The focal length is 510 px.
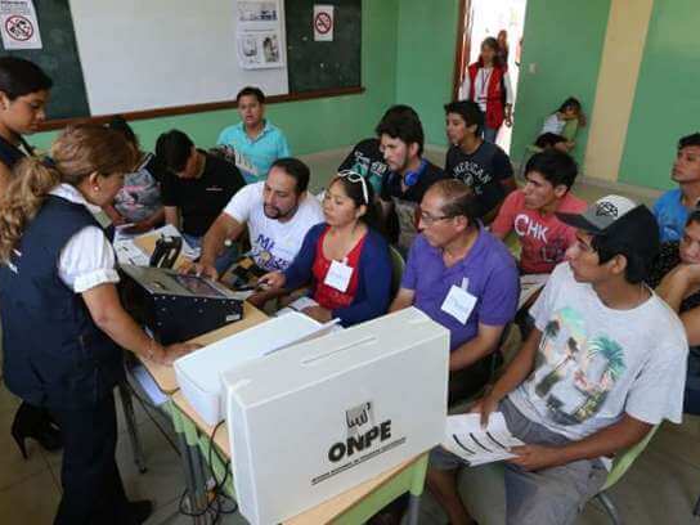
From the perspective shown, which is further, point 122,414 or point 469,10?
point 469,10

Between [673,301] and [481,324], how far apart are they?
0.60 m

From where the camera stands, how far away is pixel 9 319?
1347mm

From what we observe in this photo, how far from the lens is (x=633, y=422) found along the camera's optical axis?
1329mm

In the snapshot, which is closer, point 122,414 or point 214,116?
point 122,414

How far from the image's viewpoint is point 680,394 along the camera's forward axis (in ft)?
4.24

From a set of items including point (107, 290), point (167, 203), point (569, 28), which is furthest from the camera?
point (569, 28)

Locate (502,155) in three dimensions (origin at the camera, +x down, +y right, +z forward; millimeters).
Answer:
(-598, 849, 2866)

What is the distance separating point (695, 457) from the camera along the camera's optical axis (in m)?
2.08

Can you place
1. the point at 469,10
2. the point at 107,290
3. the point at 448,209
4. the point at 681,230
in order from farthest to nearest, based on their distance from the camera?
the point at 469,10
the point at 681,230
the point at 448,209
the point at 107,290

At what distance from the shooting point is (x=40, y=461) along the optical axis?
2032 millimetres

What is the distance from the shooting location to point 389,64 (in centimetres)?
703

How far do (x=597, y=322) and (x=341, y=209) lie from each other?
96 cm

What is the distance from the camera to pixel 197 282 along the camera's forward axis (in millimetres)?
1728

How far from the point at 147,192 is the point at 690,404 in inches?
107

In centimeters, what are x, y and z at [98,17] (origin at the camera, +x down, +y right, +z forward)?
(-213, -219, 444)

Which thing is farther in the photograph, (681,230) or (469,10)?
(469,10)

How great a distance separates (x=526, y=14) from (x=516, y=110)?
998 millimetres

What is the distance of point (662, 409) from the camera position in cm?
129

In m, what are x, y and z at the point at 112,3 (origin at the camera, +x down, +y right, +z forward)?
(-2.28, -2.09, 4.50)

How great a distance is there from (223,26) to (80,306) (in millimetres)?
4740

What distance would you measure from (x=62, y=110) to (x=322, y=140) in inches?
119

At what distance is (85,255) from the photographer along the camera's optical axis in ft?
3.97
